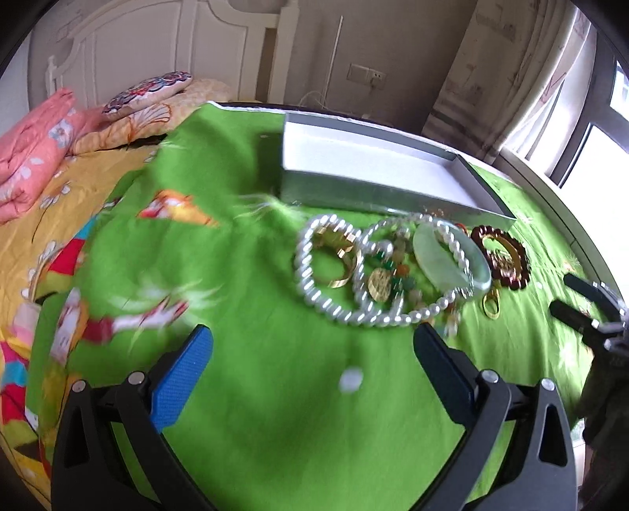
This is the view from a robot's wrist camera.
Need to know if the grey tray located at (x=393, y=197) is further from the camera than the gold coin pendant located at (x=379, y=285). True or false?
true

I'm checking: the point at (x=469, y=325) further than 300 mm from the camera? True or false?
false

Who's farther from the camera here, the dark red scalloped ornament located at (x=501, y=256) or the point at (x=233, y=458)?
dark red scalloped ornament located at (x=501, y=256)

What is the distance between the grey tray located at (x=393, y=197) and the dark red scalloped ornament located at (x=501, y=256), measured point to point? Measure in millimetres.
140

